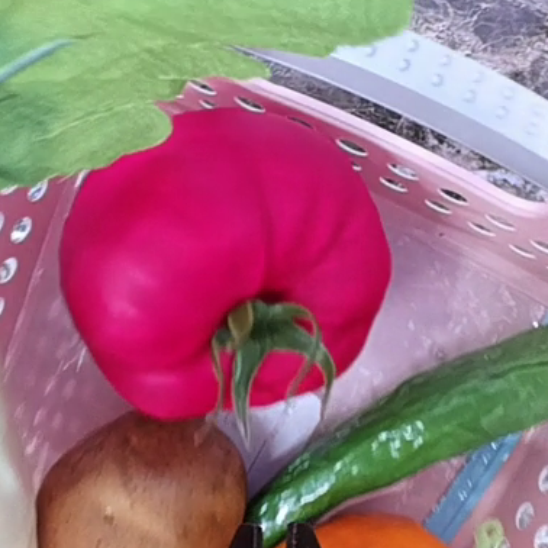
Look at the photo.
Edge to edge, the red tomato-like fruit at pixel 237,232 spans 69 mm.
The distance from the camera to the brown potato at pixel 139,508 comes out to 120 mm.
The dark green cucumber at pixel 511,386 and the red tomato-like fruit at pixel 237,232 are 93 mm apart.
